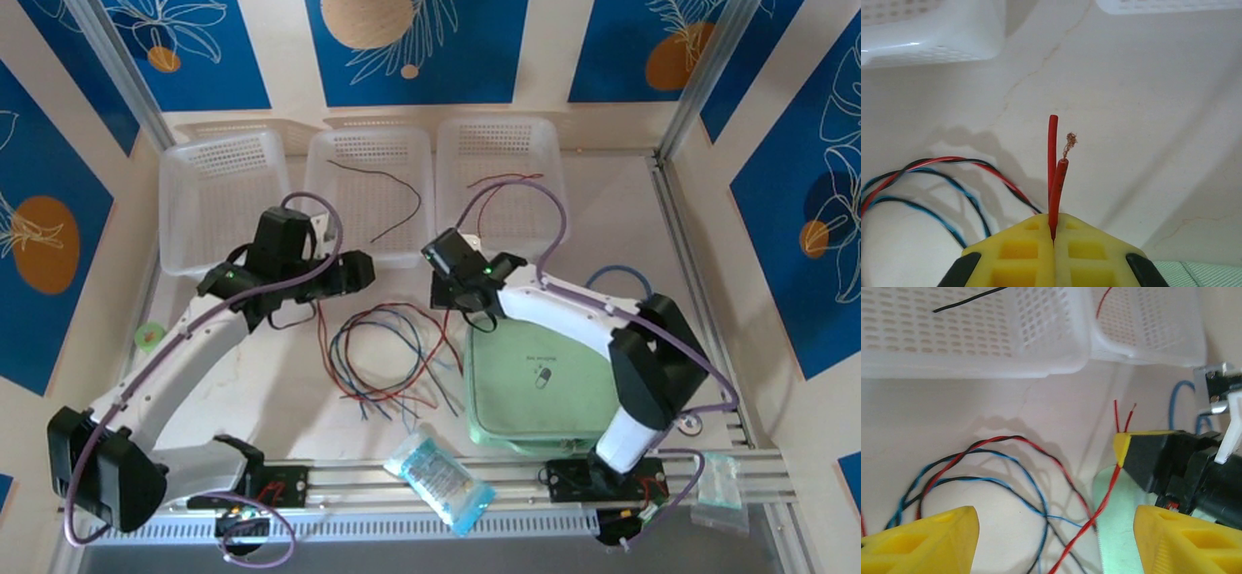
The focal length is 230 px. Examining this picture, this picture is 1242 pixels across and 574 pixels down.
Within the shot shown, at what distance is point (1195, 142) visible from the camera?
169mm

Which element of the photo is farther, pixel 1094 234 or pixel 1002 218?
pixel 1002 218

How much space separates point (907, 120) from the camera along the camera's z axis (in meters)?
0.22

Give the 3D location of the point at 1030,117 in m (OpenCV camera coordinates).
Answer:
(-0.016, -0.022, 0.193)

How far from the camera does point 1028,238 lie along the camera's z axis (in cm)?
7.2

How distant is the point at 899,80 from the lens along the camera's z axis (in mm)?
220

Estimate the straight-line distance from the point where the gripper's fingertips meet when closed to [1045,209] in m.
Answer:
0.10

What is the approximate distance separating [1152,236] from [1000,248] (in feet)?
0.47

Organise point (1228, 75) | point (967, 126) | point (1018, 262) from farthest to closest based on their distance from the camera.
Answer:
point (967, 126), point (1228, 75), point (1018, 262)

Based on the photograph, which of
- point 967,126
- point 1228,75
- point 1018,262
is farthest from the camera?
point 967,126

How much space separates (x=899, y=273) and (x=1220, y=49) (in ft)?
1.05

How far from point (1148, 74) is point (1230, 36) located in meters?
0.06

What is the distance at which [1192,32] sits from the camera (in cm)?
17.3

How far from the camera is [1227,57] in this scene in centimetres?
16.8

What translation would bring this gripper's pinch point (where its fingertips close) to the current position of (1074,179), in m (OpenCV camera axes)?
(0.018, -0.006, 0.090)

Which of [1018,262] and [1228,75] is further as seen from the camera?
[1228,75]

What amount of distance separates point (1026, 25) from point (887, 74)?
0.14 metres

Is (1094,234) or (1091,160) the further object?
(1091,160)

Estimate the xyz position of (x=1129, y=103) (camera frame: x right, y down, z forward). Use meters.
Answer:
(0.060, -0.030, 0.179)

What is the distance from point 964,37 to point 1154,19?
14.1 centimetres

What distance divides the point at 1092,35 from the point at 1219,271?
0.19 m

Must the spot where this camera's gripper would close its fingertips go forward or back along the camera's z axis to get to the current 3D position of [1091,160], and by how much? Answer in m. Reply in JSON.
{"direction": "forward", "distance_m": 0.088}

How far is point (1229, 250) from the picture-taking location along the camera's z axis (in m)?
0.16

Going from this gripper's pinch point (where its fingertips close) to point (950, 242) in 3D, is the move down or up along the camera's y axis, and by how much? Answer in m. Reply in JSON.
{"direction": "down", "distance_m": 0.052}

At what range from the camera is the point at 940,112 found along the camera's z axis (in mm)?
210

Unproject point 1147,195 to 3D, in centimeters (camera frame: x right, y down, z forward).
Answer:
(7.2, 3.8, 17.3)

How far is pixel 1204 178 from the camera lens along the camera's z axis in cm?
16.6
